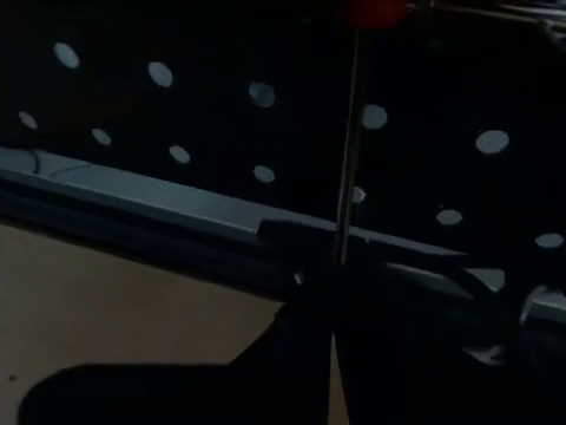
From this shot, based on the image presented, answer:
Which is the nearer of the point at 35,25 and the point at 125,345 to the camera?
the point at 35,25

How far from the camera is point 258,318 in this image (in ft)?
0.541

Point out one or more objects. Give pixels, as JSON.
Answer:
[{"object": "red-handled screwdriver", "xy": [369, 12]}]

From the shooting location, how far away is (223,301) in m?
0.170

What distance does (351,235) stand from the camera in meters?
0.149

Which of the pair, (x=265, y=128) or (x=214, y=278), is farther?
(x=214, y=278)

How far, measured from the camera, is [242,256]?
6.53 inches

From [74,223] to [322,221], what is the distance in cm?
12.3

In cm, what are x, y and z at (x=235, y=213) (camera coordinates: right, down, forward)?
(-2.1, 0.0, 16.9)

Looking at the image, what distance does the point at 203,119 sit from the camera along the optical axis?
0.126 m

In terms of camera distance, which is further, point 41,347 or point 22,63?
point 41,347

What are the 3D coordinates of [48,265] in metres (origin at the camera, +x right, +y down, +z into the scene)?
(-0.110, 0.025, 0.182)

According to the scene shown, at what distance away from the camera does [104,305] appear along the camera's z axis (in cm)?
17.0

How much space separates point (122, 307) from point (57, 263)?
0.139ft

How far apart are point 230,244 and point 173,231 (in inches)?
1.07

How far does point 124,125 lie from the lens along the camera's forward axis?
0.141 meters

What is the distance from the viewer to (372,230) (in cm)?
14.3
